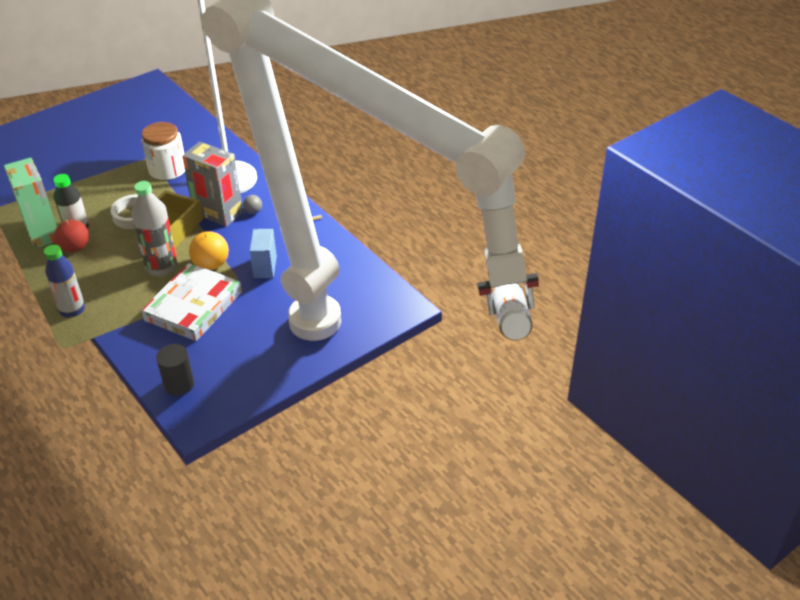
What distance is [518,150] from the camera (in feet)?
4.932

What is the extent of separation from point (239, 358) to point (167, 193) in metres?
0.501

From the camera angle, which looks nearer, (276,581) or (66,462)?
(276,581)

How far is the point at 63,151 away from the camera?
2384 mm

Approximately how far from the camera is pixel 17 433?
9.327ft

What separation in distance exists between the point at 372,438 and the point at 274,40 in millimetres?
1528

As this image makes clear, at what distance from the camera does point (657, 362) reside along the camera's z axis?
2.483 meters

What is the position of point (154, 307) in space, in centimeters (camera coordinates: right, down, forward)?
(-48.4, 1.5, 193.8)

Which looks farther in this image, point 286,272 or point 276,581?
point 276,581

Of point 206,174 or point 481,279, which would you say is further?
point 481,279

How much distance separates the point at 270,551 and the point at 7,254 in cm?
157.7

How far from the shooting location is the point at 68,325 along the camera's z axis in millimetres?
1947

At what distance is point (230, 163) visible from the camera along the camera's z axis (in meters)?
2.094

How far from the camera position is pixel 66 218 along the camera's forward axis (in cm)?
211.8

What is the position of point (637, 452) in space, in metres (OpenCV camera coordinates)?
(0.659, 0.423, 2.728)

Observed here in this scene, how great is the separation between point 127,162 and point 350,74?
102.1 cm

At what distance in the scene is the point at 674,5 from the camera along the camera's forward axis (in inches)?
184.33
